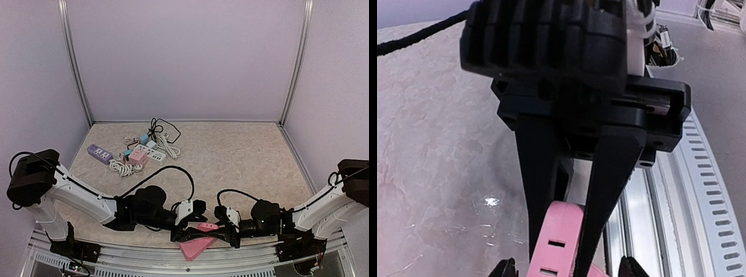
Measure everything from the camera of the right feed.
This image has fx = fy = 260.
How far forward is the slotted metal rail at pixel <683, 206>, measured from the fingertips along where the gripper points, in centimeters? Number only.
10.5
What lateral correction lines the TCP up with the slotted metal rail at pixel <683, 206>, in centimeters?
10.6 to the right
